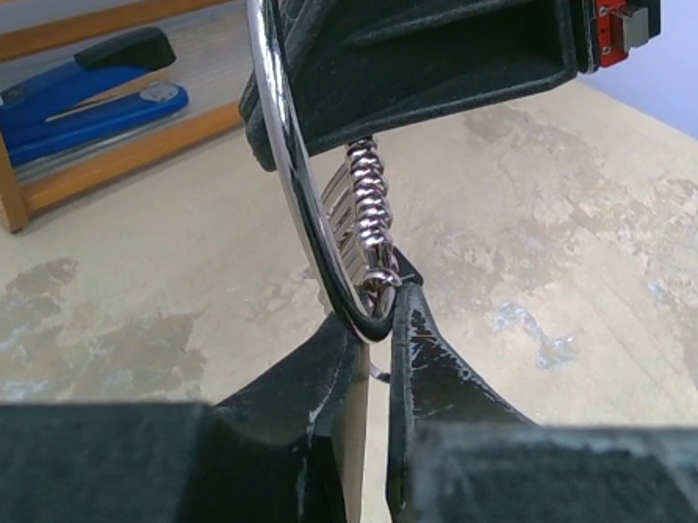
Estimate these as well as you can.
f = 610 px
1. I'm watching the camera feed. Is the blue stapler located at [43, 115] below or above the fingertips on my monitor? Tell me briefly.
In the frame, the blue stapler located at [43, 115] is above the fingertips.
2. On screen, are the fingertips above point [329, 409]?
Yes.
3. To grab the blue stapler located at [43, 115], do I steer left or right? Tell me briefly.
Confirmed: left.
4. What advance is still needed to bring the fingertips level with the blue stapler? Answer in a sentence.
The blue stapler is 0.239 meters ahead.
